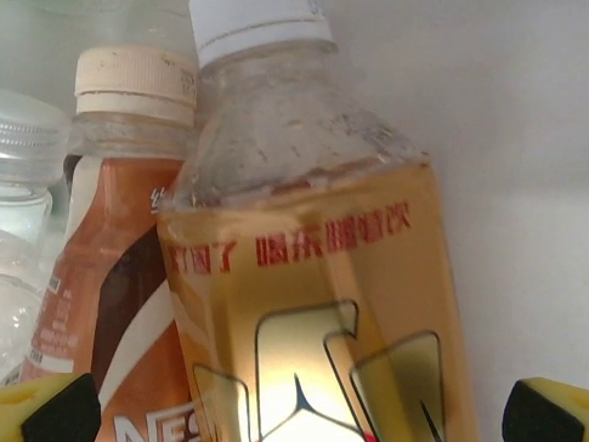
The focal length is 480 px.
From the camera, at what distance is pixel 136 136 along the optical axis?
0.122 metres

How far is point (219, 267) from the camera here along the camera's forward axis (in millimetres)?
89

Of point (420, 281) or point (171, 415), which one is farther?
point (171, 415)

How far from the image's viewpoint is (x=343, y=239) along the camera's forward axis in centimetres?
8.5

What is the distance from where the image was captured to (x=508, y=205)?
136mm

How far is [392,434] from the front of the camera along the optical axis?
8.8 centimetres

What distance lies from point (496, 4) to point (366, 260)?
87 millimetres

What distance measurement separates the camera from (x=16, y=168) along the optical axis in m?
0.130

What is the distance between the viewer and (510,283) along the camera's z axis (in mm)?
140

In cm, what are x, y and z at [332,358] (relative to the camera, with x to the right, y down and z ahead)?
(0.7, 2.5, 8.6)

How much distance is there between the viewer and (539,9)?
12.6 centimetres

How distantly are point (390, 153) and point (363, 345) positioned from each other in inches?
1.46

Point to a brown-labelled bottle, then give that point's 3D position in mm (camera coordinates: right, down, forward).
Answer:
(114, 300), at (-44, 19, 116)

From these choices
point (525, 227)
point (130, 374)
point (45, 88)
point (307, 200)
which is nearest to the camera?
point (307, 200)

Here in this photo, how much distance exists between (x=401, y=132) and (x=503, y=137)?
2.8 centimetres

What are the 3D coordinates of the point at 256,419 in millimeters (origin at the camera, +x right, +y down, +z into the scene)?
(-7, 38, 91)

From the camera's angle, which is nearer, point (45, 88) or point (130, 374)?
point (130, 374)
